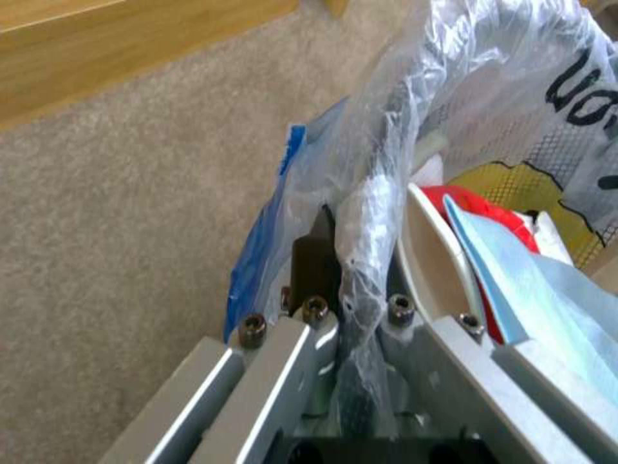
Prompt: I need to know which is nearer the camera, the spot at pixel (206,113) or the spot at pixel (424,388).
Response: the spot at pixel (424,388)

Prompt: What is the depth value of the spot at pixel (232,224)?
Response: around 41.5 cm

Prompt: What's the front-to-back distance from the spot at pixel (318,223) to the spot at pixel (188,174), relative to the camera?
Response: around 28.5 cm

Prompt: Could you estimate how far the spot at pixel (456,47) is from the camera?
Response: around 12.6 cm

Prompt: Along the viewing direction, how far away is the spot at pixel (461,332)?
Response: around 8.5 cm

